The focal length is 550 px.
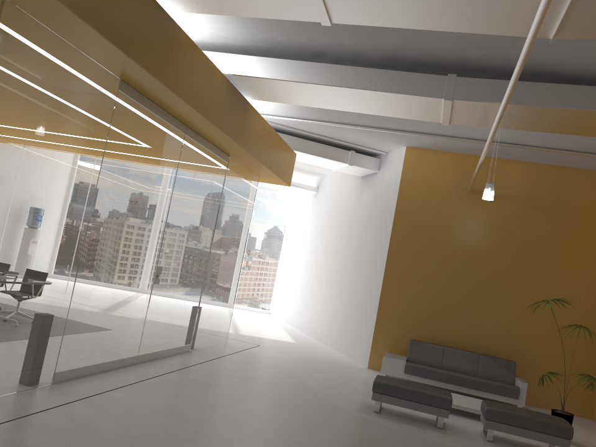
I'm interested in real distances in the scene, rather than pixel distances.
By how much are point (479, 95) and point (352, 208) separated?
681 centimetres

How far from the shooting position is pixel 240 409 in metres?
6.07

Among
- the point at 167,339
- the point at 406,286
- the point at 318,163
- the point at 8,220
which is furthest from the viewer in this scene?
the point at 318,163

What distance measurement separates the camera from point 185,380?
6891 millimetres

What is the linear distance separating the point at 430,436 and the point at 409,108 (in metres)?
4.13

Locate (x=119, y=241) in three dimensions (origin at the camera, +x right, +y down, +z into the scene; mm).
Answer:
(-2095, 211, 6446)

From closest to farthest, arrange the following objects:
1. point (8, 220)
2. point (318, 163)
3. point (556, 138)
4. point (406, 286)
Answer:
point (8, 220), point (556, 138), point (406, 286), point (318, 163)

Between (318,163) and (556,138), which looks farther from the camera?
(318,163)

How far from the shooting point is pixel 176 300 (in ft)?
26.8

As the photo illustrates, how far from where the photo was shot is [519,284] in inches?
408

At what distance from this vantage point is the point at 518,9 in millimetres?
4617

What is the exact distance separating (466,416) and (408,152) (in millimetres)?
5287

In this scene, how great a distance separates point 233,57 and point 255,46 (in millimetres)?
337

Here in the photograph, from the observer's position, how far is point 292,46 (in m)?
7.24

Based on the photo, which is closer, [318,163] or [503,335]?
[503,335]

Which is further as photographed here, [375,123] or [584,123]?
[375,123]

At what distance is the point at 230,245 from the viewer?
9940mm

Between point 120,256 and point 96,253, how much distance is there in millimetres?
489

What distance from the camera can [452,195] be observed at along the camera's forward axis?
427 inches

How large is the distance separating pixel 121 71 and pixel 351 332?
793 cm

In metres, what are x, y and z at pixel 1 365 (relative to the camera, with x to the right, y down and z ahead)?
(-2.65, 1.27, 4.90)

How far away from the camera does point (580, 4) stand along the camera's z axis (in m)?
4.37

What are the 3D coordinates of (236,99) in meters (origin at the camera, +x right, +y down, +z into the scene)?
(-0.87, -1.77, 7.85)
